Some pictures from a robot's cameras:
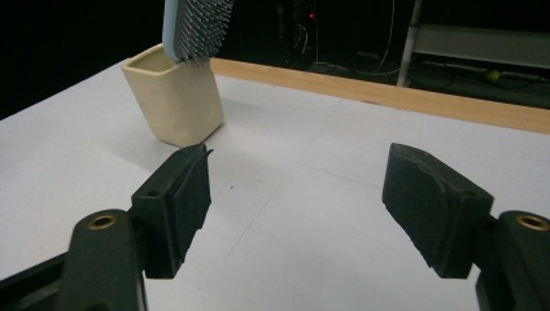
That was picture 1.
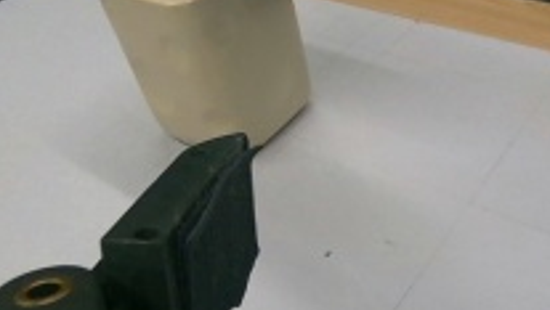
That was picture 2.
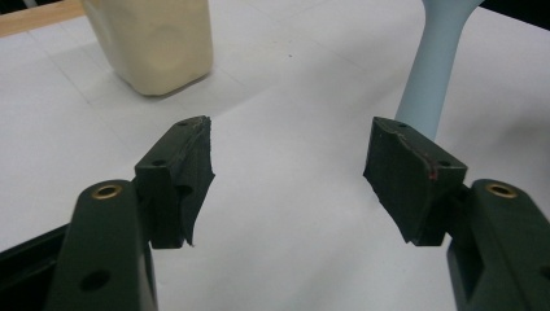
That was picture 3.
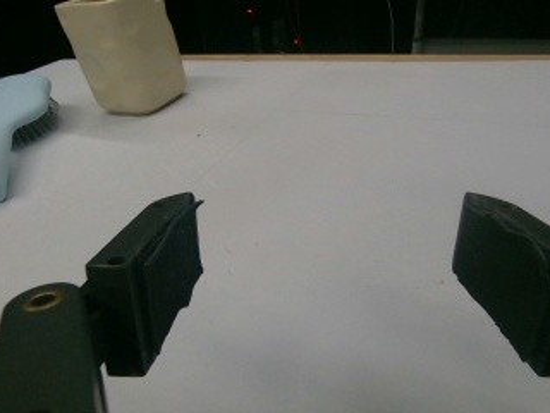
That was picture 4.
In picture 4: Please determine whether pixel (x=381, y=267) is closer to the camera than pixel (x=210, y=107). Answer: yes
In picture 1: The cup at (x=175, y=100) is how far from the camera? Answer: 31.1 centimeters
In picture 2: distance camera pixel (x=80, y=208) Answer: 35.5 centimeters
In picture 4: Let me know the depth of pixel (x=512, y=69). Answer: 35.6 centimeters
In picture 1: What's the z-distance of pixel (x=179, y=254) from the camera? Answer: 7.5 centimeters
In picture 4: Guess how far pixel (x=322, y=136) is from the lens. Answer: 29.8 centimeters
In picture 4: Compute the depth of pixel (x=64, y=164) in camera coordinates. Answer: 33.0 centimeters
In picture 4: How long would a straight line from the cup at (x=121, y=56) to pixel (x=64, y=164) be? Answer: 11.3 centimeters
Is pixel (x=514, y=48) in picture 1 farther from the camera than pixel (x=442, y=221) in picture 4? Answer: yes
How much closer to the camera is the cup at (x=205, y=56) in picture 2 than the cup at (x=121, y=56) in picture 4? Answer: 5.3 centimeters
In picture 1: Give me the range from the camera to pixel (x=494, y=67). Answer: 161.8 centimeters
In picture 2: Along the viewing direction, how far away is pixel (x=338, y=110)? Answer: 37.2 centimeters
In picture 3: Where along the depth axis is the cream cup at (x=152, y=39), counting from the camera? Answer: 21.2 centimeters
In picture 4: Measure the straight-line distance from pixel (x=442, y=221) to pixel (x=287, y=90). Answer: 25.0 centimeters
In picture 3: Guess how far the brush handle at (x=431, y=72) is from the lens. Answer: 15.7 centimeters
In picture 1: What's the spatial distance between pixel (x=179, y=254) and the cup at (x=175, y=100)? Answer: 26.6 centimeters
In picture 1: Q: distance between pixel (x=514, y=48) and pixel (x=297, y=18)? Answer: 117.3 centimeters
